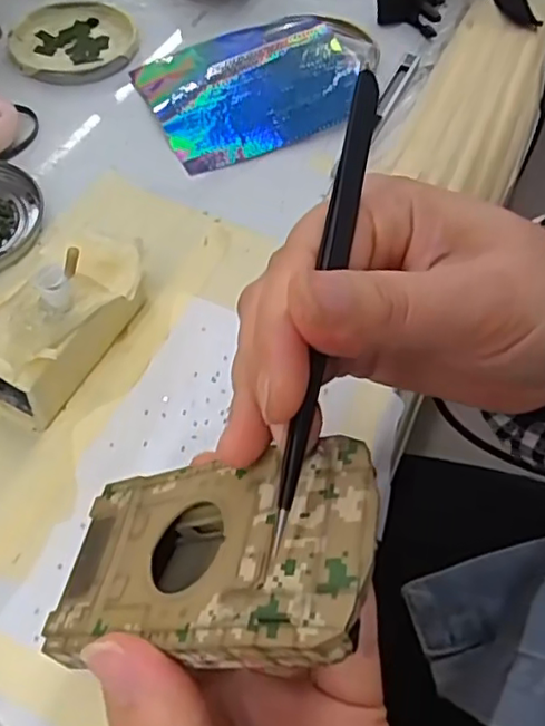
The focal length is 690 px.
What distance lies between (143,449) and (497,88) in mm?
309

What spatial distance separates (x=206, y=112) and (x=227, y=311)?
5.65 inches

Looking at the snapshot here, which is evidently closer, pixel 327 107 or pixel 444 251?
pixel 444 251

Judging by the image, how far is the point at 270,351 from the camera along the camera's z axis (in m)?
0.158

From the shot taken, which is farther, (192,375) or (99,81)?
(99,81)

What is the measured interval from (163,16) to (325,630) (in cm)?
44.1

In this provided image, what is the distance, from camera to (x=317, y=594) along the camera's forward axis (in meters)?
0.150

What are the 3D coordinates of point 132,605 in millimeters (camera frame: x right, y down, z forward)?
(-36, 61, 180)

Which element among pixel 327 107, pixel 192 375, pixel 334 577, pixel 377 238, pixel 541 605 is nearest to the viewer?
pixel 334 577

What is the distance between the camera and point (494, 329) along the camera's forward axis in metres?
0.176

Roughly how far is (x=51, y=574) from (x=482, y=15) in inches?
17.46

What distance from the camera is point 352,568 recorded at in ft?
0.491

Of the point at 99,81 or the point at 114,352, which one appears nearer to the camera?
the point at 114,352

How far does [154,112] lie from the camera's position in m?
0.393

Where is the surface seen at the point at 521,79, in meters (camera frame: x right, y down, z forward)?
(0.156, -0.178, 0.423)

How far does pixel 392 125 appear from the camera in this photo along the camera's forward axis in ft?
1.308

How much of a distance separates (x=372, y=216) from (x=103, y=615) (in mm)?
127

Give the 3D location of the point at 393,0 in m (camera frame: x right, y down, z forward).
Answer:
(0.083, -0.246, 0.449)

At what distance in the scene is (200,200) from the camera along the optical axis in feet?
1.179

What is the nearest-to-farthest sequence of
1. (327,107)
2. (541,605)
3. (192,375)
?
(192,375), (541,605), (327,107)

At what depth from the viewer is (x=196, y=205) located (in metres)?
0.357

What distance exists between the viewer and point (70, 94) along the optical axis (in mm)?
402
